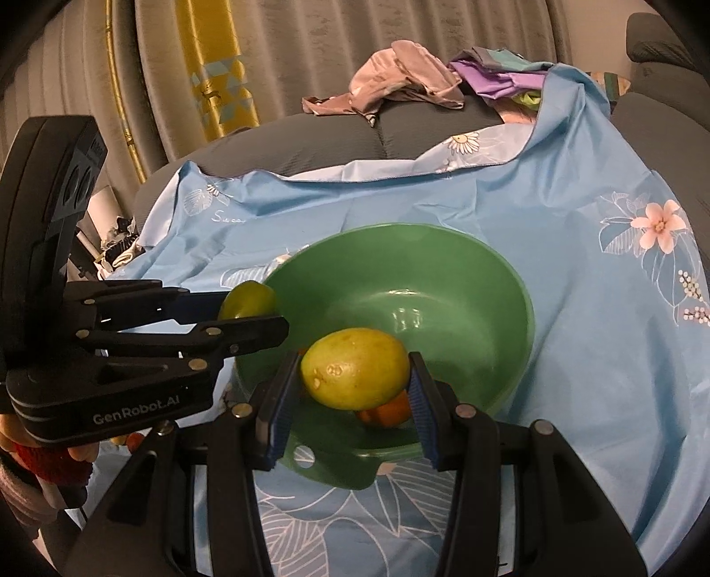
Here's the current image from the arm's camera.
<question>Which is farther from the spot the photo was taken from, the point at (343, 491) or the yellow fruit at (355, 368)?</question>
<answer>Farther: the point at (343, 491)</answer>
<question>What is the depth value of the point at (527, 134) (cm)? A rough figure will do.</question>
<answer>Around 37 cm.</answer>
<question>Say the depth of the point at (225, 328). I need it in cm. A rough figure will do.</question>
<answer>11 cm from the camera.</answer>
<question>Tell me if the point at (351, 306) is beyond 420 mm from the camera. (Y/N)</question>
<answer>N</answer>
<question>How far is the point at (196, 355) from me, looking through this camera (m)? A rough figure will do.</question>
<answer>Depth: 0.09 m.</answer>
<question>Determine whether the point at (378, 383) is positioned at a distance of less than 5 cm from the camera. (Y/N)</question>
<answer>N</answer>
